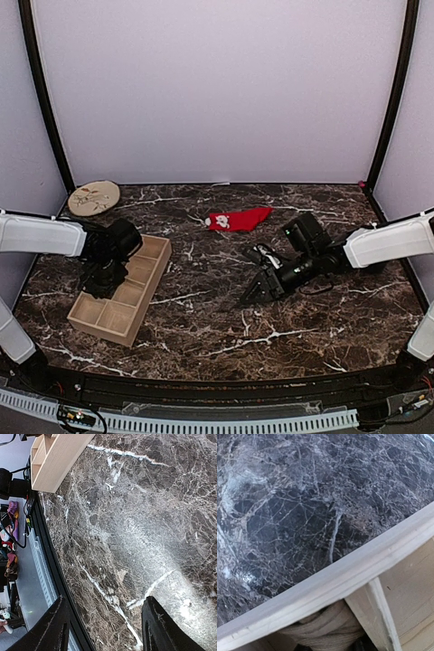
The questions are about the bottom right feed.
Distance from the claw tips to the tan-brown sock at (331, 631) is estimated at 1.0 in.
